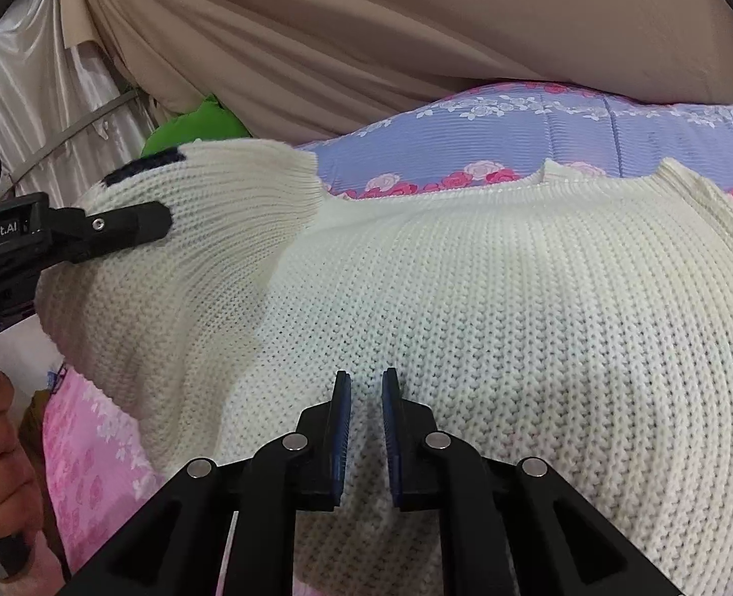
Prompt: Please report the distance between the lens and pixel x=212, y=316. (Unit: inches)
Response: 5.7 in

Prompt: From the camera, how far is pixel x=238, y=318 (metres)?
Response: 0.157 m

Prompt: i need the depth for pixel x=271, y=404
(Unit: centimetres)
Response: 12.8 cm

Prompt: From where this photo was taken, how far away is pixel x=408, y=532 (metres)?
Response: 0.079 m

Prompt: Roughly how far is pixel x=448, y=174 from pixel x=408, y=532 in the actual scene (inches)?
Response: 10.6 in

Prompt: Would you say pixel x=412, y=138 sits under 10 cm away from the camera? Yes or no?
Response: No

